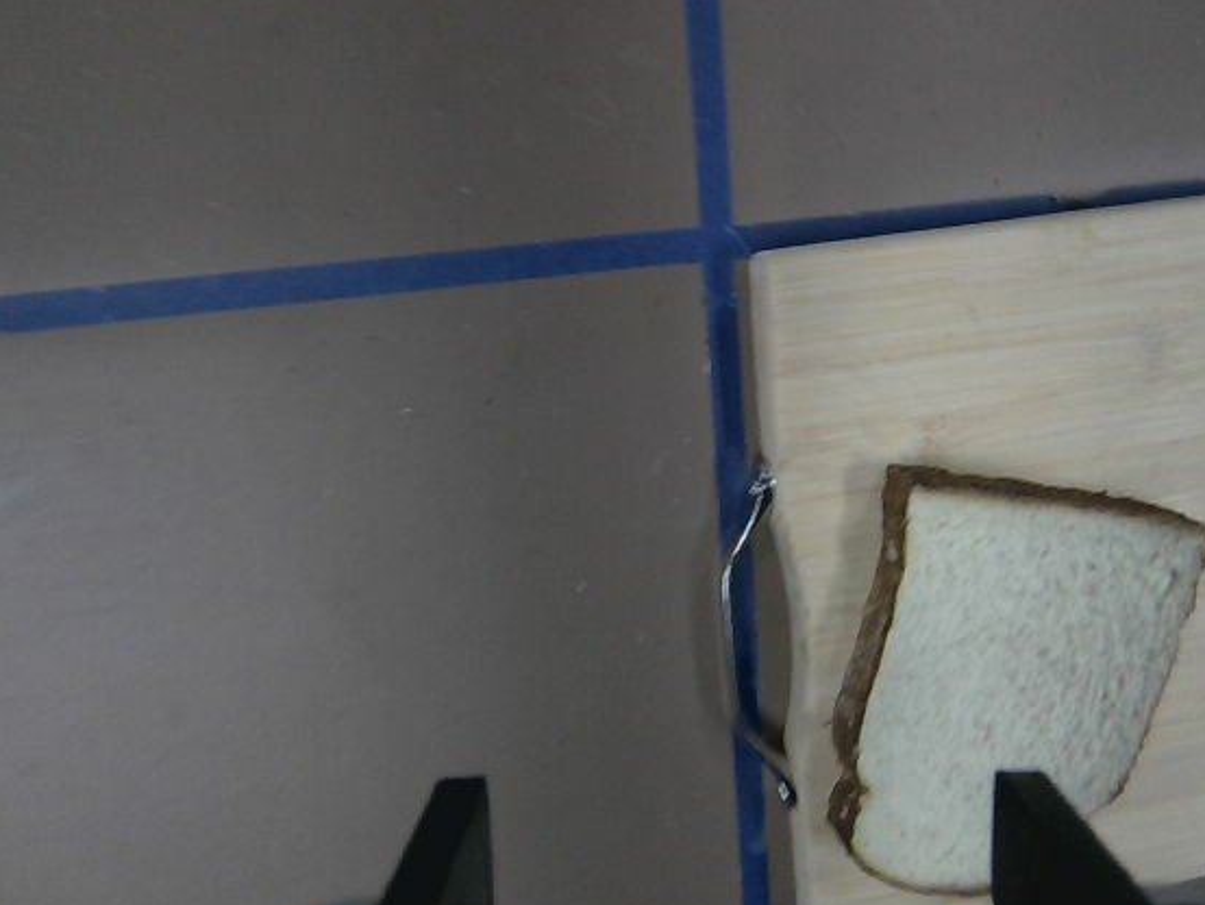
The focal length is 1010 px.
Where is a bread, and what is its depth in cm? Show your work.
Pixel: (1027, 610)
Opposite edges: (964, 890), (1053, 489)
Apparent size = √((1053 - 964)² + (890 - 489)²) = 411 px
Actual size ≈ 13.4 cm
Distance = focal length × actual size / apparent size = 1010 × 13.4 / 411 = 32.9 cm
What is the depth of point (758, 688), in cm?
32.7
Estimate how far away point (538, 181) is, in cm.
27.9
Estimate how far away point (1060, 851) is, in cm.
12.4
